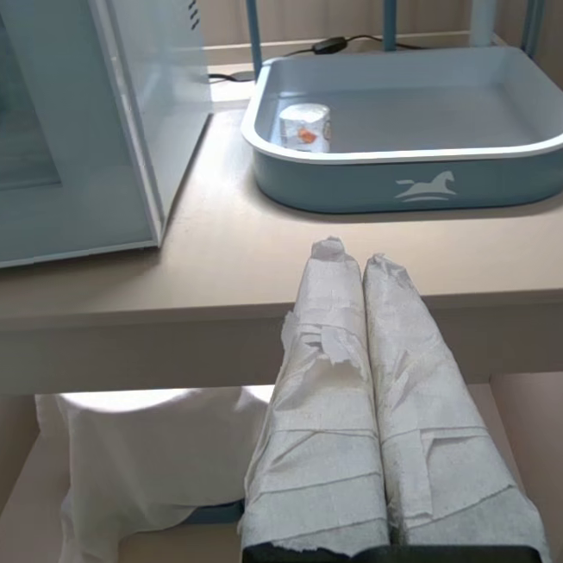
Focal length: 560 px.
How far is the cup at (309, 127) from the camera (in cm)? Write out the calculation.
Physical size ≈ 5.0 cm
Edges: (279, 127), (328, 127)
Size in the image = 328 - 279 = 49 px
Distance from the camera = focal length × physical size / size in the image = 560 × 5.0 / 49 = 57.1 cm
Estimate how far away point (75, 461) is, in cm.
73.8
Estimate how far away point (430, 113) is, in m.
0.728
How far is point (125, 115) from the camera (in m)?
0.425
